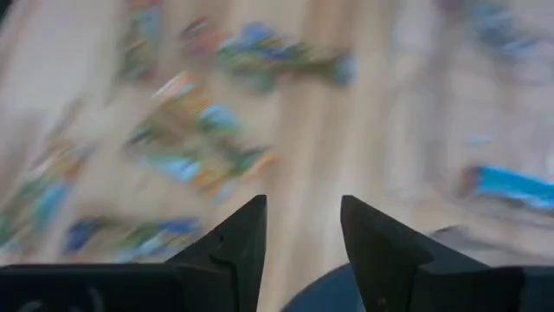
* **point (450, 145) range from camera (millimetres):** 341
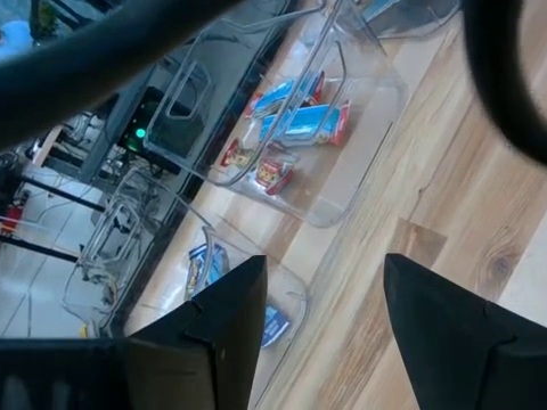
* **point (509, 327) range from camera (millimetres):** 60
